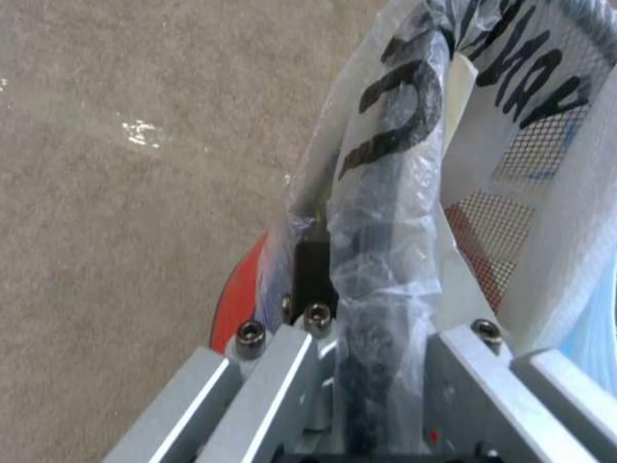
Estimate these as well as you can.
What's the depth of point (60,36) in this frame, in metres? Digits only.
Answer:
0.499
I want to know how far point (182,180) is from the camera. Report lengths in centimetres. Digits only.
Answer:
47.9
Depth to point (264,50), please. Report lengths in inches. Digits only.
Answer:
24.4
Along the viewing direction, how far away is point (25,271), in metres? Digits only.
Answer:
0.382
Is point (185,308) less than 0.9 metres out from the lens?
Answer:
Yes
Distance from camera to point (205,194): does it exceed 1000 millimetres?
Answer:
No
